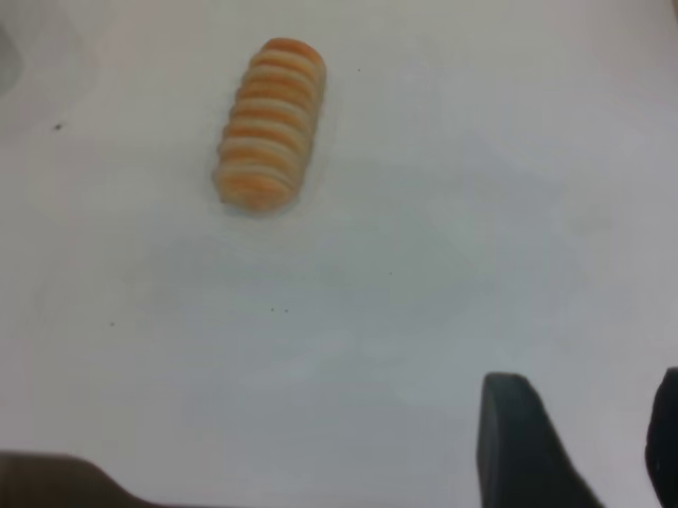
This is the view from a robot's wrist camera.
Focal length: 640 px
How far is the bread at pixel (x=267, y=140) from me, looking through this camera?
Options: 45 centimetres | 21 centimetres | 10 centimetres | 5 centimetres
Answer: 45 centimetres
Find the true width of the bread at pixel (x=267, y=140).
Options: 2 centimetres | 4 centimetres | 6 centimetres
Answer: 6 centimetres
